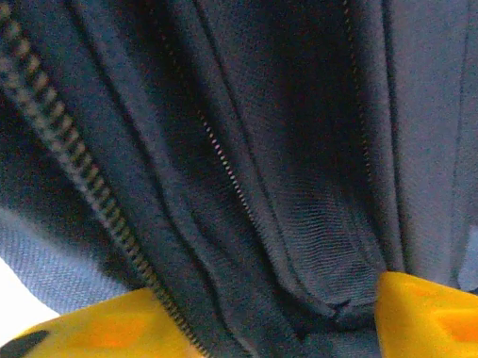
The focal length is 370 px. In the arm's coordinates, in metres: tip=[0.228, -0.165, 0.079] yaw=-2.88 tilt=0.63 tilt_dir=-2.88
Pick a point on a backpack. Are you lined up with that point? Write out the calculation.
Backpack: pixel (239, 122)
Spot straight below the gripper: (265, 268)
Offset right in the picture ≈ -0.001 m
Offset up in the picture ≈ 0.040 m
Picture right, in the arm's axes = (cos(yaw), sin(yaw)) = (cos(-2.88), sin(-2.88)) = (-0.966, -0.259)
Picture up, in the arm's axes = (-sin(yaw), cos(yaw)) = (0.259, -0.966)
Move = offset right × picture right + offset up × picture up = -0.001 × (-0.966, -0.259) + 0.040 × (0.259, -0.966) = (0.011, -0.038) m
Target = tip + move = (0.228, -0.165) + (0.011, -0.038) = (0.239, -0.203) m
Length of the move = √(0.011² + (-0.038)²) = 0.040 m
Lined up (within 0.02 m)? 0.040 ≥ 0.02, so no
